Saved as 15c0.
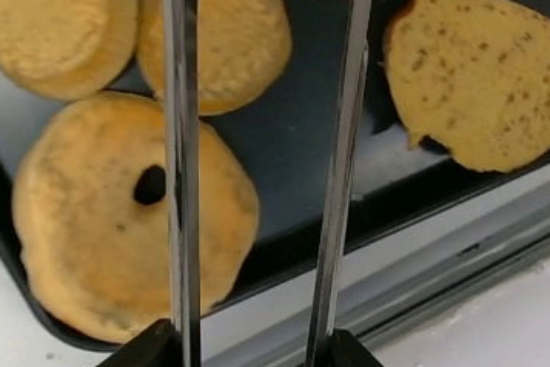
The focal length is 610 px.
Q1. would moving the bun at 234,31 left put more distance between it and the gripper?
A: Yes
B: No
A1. A

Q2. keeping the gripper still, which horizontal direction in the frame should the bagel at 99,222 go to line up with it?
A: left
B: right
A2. B

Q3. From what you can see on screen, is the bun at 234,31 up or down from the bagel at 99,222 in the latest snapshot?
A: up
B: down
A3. A

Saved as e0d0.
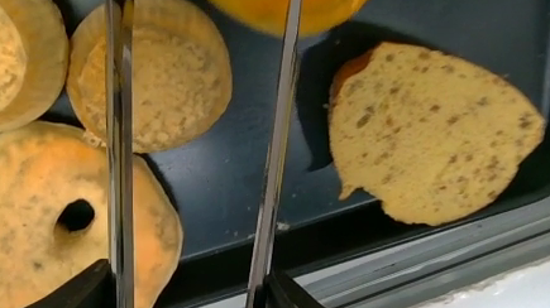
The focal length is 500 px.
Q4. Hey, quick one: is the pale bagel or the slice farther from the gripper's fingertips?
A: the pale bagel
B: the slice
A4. B

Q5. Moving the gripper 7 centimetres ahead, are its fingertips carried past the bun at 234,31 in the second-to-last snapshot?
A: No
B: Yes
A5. A

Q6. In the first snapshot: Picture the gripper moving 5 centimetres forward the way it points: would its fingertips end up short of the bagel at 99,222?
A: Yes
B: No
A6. A

